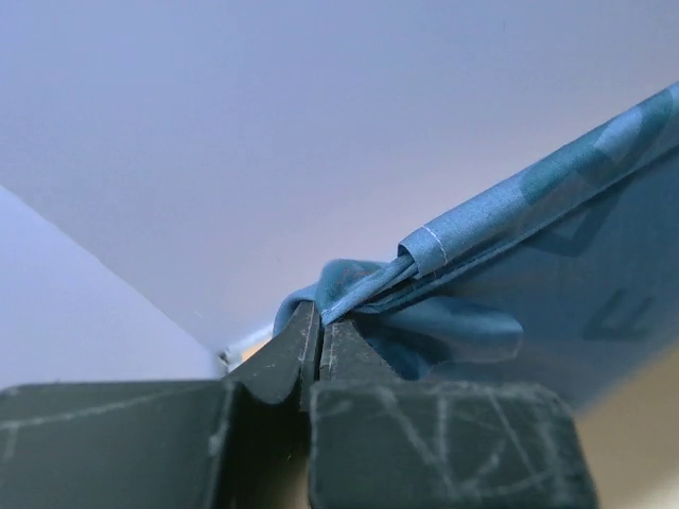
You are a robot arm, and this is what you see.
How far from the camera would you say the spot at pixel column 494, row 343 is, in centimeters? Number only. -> 15.5
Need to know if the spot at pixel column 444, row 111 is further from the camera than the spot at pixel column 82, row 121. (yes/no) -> yes
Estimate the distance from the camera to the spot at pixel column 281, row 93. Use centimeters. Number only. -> 51.2
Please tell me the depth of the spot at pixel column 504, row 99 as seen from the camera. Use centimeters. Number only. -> 61.1
